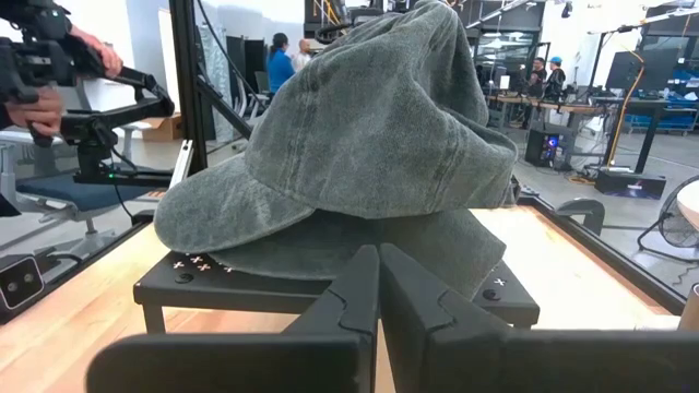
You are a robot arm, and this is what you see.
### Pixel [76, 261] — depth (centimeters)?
Close to 45.9 centimeters.

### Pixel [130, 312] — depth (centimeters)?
Close to 37.4 centimeters.

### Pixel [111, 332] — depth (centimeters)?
Close to 34.5 centimeters.

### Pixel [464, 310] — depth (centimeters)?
Close to 6.5 centimeters.

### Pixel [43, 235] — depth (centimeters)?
Close to 209.0 centimeters.

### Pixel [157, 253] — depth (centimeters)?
Close to 50.0 centimeters.

